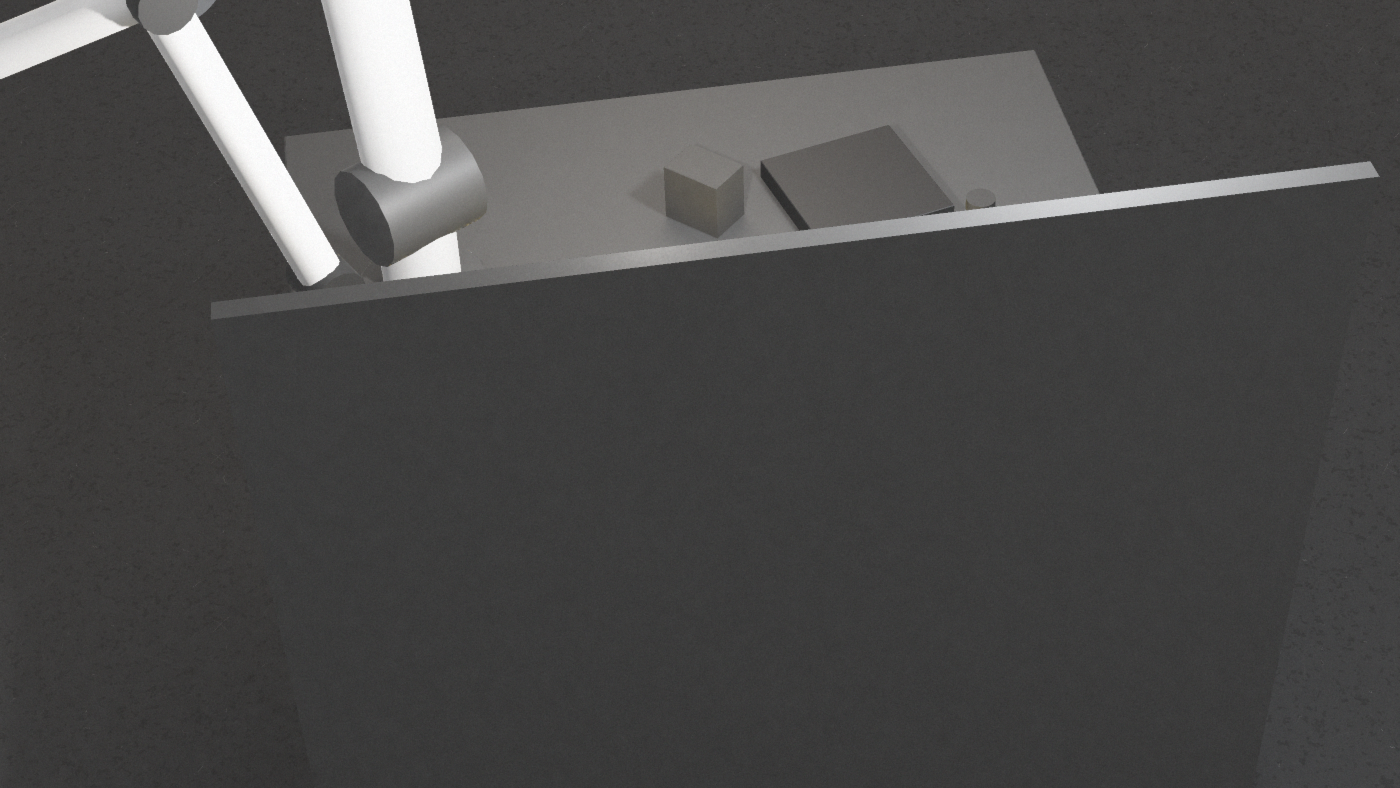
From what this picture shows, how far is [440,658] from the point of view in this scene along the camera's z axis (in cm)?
209.3

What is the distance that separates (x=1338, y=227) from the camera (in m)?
1.92

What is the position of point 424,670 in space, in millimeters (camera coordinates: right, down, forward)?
(-241, 242, 2100)

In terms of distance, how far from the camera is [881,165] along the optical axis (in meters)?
2.66

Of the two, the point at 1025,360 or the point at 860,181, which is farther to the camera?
the point at 860,181

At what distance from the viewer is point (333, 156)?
107.97 inches

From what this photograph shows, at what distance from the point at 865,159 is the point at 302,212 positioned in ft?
2.28

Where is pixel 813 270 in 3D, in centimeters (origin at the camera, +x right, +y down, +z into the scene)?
(8.8, -9.6, 185.9)

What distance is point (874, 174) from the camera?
2.65 m

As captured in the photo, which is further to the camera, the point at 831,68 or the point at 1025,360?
the point at 831,68

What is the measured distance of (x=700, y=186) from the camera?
8.465 ft

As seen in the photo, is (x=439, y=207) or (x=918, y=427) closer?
(x=918, y=427)

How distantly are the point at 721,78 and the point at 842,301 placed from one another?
2.09m

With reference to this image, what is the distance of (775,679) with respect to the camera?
2183 millimetres

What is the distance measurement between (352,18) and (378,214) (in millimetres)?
206

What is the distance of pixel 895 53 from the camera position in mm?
3965

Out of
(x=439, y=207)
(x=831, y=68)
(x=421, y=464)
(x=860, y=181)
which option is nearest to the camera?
(x=421, y=464)

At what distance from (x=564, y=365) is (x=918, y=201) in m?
0.83

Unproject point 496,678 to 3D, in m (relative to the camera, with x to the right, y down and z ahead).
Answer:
(-0.180, 0.252, 2.122)

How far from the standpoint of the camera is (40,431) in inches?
132.07

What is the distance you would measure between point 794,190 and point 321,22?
1.68m

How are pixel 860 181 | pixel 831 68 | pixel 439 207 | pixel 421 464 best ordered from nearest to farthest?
pixel 421 464 < pixel 439 207 < pixel 860 181 < pixel 831 68

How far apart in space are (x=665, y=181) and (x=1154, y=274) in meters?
0.81
